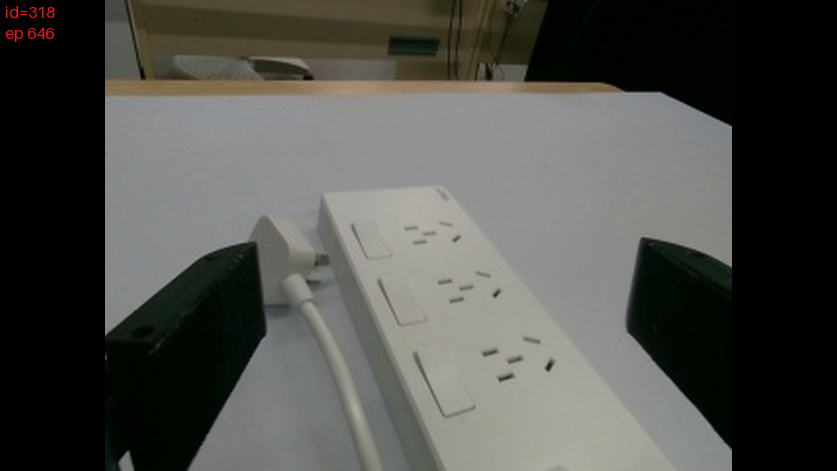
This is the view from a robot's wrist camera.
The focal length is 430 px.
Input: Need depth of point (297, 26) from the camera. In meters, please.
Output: 1.384
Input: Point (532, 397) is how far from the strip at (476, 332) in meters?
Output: 0.036
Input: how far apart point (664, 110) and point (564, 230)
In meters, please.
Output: 0.449
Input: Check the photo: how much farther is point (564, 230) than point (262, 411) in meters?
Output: 0.152
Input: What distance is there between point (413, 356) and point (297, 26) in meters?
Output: 1.471
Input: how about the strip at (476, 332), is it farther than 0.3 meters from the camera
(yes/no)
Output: No.
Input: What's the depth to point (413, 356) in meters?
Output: 0.175
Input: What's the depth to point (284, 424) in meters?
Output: 0.169
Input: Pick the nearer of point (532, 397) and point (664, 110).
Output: point (532, 397)
